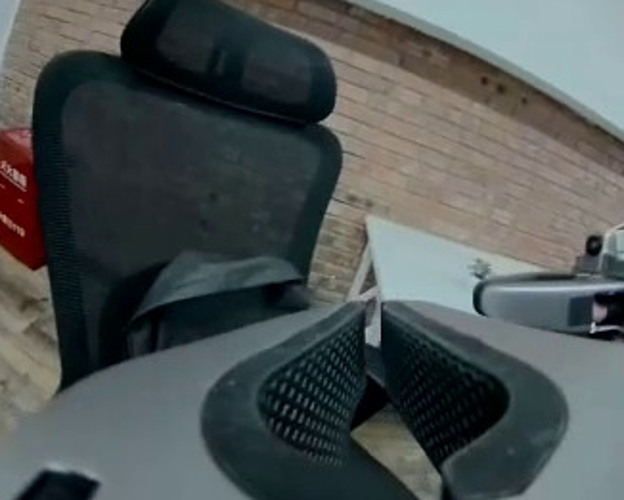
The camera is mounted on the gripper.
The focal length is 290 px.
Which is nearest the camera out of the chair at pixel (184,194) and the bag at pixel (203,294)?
bag
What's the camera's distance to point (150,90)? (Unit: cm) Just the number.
34.8
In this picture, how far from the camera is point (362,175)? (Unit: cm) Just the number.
97.5
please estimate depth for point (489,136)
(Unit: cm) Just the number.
86.4
